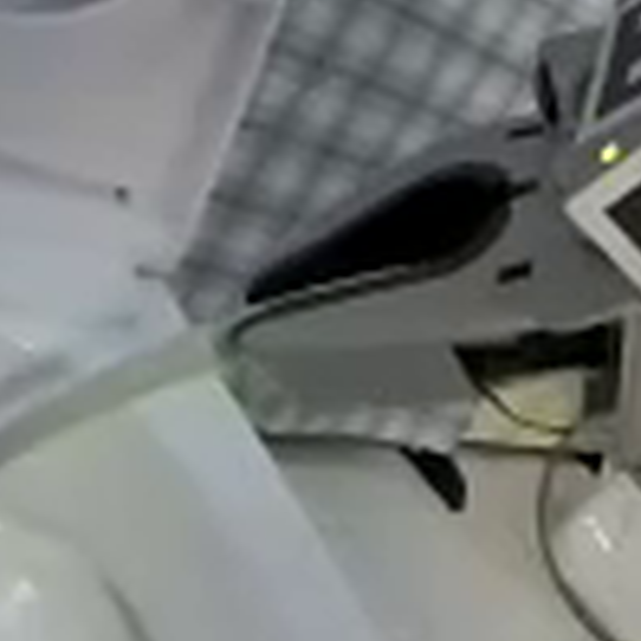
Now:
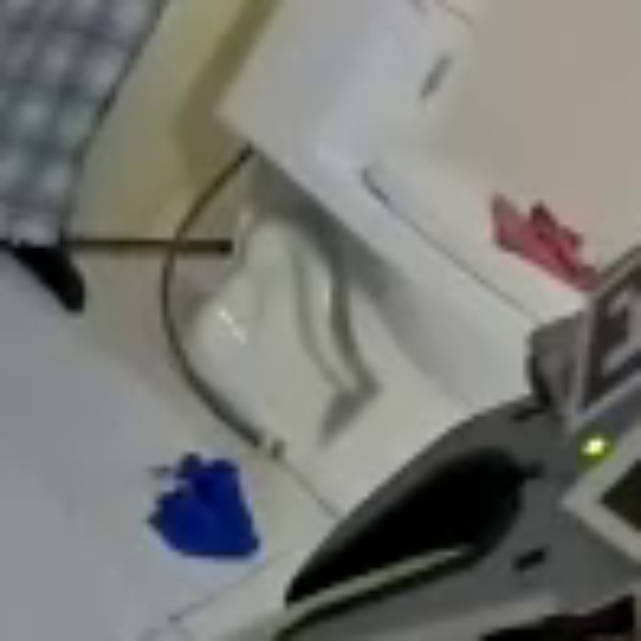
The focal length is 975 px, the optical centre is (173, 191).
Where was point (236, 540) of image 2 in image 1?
out of view
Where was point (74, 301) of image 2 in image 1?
[455, 503]
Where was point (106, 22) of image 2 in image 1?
hidden
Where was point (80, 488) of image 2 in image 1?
out of view
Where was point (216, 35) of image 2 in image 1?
hidden
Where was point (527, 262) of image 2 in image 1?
out of view
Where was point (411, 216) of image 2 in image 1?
out of view
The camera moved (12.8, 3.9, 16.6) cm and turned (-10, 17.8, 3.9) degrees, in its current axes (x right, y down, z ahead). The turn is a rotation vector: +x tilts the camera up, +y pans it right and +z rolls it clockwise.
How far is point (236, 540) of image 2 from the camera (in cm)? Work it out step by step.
Match in image 1: out of view, so can't triangulate
Estimated depth ≈ 108.5 cm
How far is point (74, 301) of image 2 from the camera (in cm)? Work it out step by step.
Match in image 1: (455, 503)
Lens distortion: too large to triangulate
Estimated depth ≈ 134.2 cm
